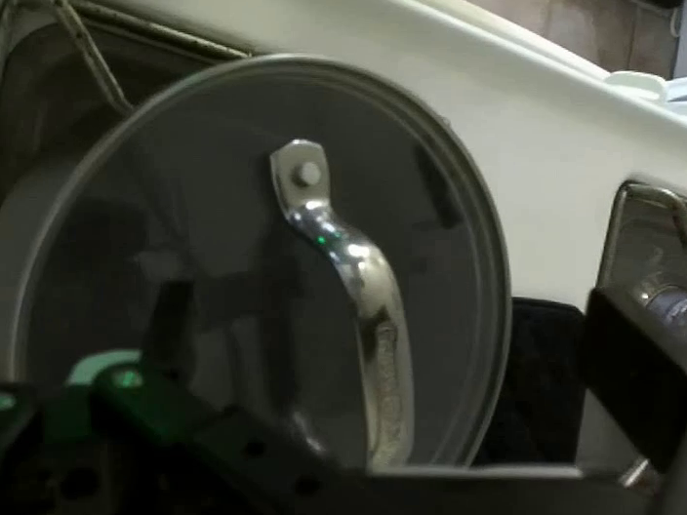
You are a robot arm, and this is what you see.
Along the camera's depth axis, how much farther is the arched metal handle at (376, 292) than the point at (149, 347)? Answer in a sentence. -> The arched metal handle at (376, 292) is farther from the camera than the point at (149, 347) by 0.071 metres.
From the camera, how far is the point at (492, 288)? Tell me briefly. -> The point at (492, 288) is at a depth of 0.258 metres.
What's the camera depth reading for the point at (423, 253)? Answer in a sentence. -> The camera sees the point at (423, 253) at a depth of 0.253 metres.
